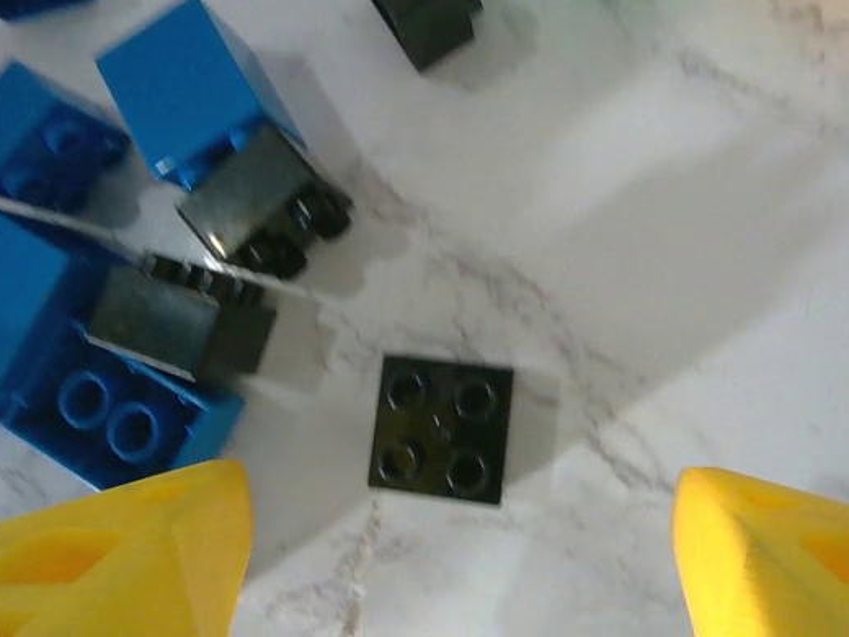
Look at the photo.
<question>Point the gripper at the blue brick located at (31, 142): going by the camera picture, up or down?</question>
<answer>up</answer>
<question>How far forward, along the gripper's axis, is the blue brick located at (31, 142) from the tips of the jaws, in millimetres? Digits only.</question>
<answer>91</answer>
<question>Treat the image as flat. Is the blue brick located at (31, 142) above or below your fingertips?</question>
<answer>above</answer>
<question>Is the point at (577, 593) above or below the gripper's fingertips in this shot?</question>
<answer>below</answer>
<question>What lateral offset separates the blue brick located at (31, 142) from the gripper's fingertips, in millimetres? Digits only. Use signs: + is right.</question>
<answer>-112</answer>
